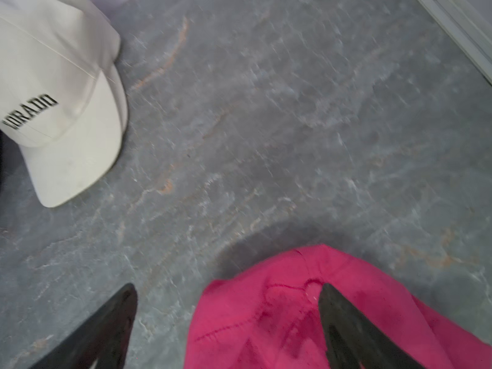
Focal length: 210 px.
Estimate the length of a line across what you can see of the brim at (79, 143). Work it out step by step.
Physical size ≈ 18.0 cm
Edges: (33, 185), (126, 101)
Size in the image = √((126 − 33)² + (185 − 101)²) = 125 px
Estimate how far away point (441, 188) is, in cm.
16.8
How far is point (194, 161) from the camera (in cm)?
23.9
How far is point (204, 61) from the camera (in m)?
0.263
